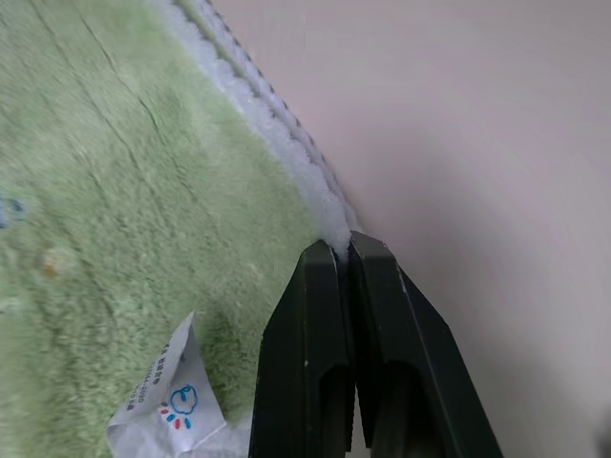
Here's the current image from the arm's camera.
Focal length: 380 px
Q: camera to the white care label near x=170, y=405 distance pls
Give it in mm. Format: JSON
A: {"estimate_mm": 96}
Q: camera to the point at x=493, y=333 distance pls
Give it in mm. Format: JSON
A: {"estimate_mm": 127}
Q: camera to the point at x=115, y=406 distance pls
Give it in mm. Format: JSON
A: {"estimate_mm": 103}
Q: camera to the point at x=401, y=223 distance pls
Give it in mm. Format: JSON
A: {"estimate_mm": 133}
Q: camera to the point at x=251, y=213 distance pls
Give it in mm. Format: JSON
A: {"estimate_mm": 107}
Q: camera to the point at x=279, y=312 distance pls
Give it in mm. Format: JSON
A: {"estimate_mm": 69}
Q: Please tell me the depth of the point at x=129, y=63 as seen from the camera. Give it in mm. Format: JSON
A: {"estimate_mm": 120}
